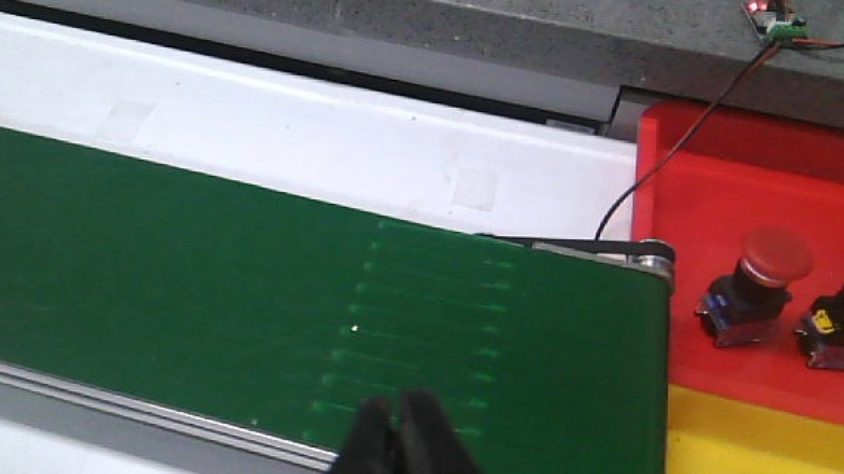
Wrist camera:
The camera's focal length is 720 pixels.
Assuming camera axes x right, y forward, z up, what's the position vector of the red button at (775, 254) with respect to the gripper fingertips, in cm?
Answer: (20.6, 28.5, 3.2)
